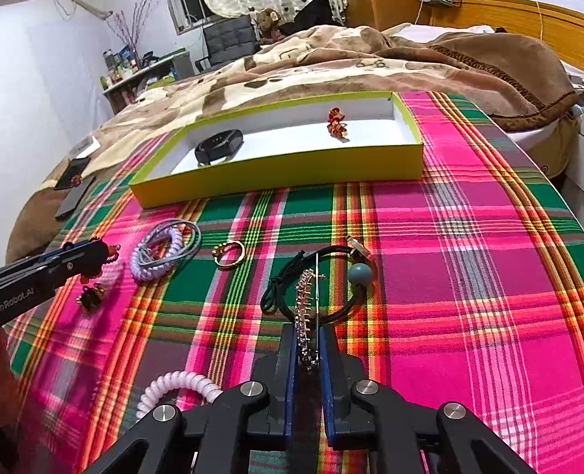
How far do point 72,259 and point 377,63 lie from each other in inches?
39.43

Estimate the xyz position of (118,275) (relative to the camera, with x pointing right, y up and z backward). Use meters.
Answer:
(-0.149, -0.030, -0.209)

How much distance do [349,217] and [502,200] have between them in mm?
126

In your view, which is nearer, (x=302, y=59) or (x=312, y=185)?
(x=312, y=185)

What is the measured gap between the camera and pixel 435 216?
179 millimetres

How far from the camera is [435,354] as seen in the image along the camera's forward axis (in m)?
0.11

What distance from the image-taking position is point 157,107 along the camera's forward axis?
3.128 feet

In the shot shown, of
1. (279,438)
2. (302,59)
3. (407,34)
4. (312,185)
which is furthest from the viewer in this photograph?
(407,34)

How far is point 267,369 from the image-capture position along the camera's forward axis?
3.16 inches

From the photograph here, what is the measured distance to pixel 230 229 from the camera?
0.21 meters

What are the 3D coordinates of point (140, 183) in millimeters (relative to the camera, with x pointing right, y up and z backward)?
(-152, 57, -253)

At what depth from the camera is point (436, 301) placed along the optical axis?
0.14 metres

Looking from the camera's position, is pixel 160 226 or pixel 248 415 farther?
pixel 160 226

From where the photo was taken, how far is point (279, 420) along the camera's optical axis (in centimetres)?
6.0

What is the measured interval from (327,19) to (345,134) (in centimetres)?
248.4

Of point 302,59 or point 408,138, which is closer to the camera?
point 408,138

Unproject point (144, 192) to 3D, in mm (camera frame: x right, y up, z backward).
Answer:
(-151, 48, -261)

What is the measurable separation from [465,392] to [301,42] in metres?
1.49

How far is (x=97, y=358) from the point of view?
0.497ft

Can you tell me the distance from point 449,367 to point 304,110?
318mm

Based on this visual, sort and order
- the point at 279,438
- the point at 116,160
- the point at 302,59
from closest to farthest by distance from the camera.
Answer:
the point at 279,438, the point at 116,160, the point at 302,59

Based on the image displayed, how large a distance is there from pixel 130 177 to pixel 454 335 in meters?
0.43

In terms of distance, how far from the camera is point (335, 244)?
7.08 inches
